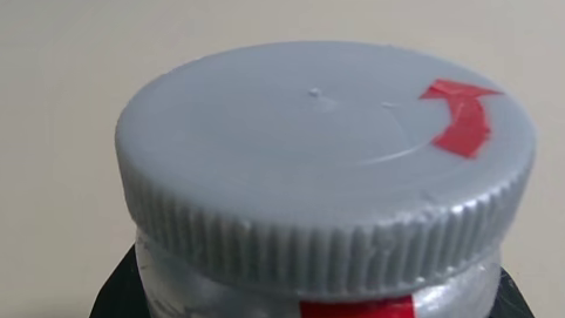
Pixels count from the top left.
Operator: Give me the width of the grey cap, please. (in mm) Number only.
Robot: 55
